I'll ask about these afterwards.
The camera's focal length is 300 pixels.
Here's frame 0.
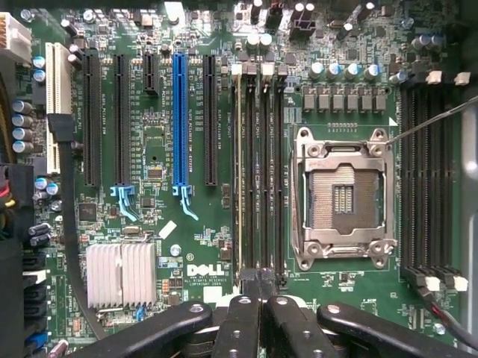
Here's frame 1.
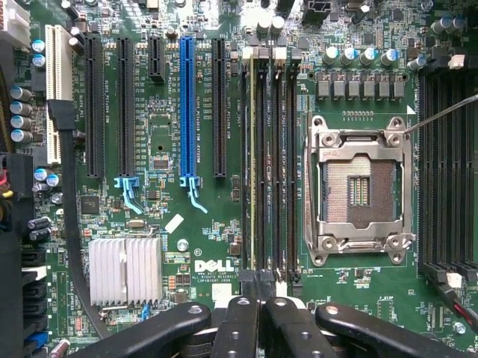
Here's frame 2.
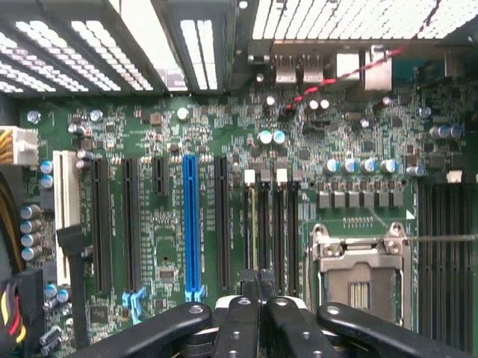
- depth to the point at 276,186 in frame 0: 0.208 m
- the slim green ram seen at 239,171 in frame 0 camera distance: 0.206 m
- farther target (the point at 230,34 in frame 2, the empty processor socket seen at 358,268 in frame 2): The empty processor socket seen at 358,268 in frame 2
